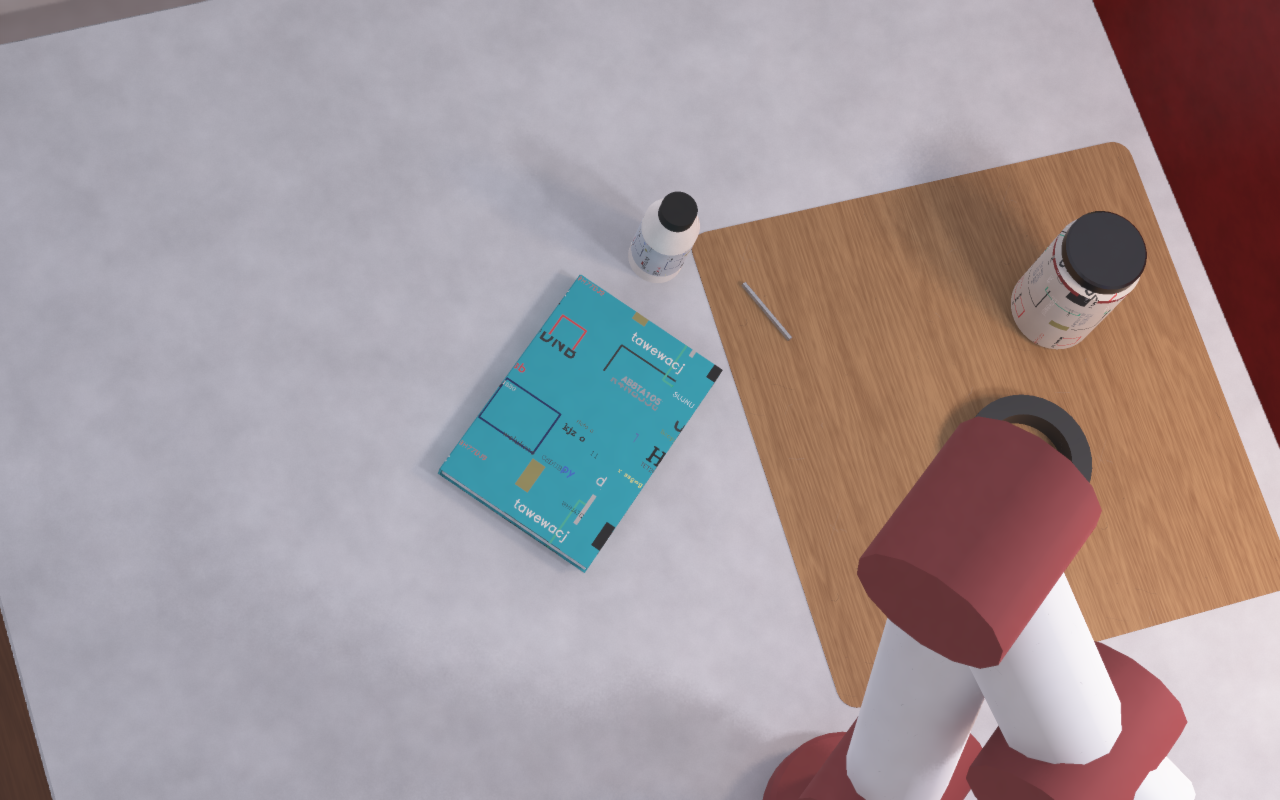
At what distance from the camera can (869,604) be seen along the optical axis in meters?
2.06

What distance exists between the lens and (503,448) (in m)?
2.03

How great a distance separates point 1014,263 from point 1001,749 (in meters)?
0.71

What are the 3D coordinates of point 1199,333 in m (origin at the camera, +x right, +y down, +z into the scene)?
(0.483, -0.057, 2.197)

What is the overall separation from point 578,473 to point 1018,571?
687 millimetres

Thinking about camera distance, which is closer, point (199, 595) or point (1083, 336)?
point (199, 595)

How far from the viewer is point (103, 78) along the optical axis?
6.858 feet

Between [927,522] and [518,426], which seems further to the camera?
[518,426]

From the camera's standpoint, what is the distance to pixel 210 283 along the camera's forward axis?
204.9 cm

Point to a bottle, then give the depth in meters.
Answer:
(664, 238), 2.046 meters

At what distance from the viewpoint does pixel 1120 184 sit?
7.318 ft

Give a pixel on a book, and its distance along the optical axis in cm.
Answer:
[580,423], 205.2 cm

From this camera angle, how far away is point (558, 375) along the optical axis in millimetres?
2062

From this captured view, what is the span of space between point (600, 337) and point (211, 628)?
39.3cm

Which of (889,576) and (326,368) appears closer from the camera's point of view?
(889,576)

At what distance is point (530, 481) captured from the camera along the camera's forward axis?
6.656 feet

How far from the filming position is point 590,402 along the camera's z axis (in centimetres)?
206.0

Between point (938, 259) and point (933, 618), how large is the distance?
785mm

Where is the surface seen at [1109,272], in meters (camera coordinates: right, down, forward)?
(0.377, -0.102, 2.042)
